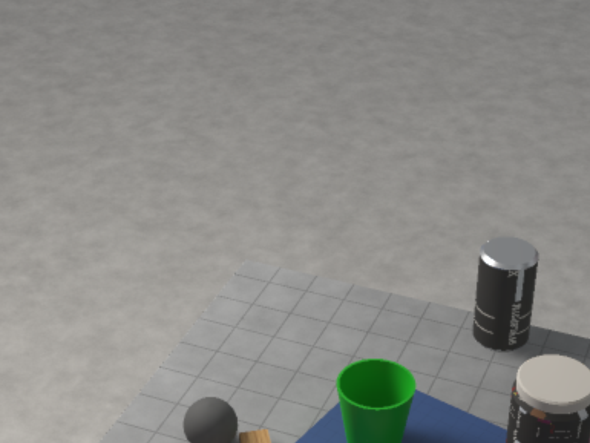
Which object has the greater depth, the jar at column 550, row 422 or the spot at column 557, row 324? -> spot at column 557, row 324
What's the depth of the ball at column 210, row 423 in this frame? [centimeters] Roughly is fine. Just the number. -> 126
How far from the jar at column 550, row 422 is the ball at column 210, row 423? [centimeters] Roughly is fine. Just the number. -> 34
